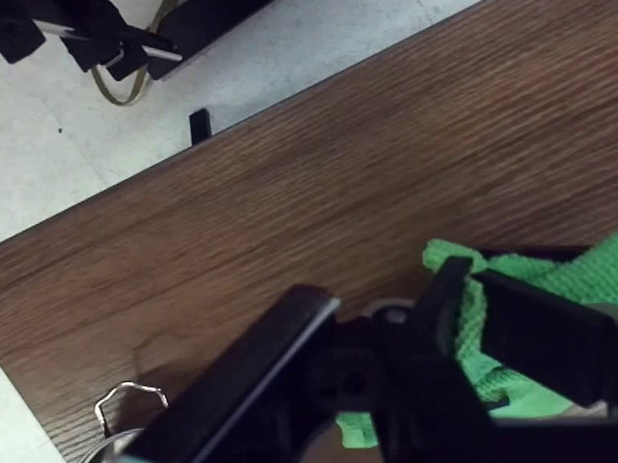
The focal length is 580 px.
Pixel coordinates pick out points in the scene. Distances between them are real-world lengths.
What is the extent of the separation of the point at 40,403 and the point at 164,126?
0.699m

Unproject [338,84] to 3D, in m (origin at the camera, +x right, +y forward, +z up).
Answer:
(0.015, 0.284, 0.072)

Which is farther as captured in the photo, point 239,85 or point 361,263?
point 239,85

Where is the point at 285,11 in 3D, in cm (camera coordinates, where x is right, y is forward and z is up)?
(-3.5, 91.2, 34.2)

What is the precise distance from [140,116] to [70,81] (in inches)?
4.89

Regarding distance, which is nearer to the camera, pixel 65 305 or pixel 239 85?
pixel 65 305

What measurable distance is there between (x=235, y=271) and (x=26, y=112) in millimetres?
839

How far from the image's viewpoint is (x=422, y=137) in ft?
0.934

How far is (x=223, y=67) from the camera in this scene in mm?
948

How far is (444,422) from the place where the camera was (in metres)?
0.086

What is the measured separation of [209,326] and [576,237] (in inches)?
7.89

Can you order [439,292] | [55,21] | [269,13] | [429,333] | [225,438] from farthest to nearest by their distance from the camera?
[269,13] → [55,21] → [439,292] → [429,333] → [225,438]

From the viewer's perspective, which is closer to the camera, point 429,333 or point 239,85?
point 429,333

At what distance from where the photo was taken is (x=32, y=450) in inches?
45.22

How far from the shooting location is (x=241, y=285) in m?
0.314

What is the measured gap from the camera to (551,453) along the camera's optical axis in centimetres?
8.5

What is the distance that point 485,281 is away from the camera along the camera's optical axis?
143 millimetres

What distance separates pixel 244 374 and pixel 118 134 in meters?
0.963

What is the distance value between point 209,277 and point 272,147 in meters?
0.077

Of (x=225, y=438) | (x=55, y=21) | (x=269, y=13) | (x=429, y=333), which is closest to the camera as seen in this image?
(x=225, y=438)

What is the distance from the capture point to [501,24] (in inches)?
10.52

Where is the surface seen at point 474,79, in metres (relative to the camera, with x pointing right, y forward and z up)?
(0.080, 0.275, 0.074)

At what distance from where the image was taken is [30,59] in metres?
0.989
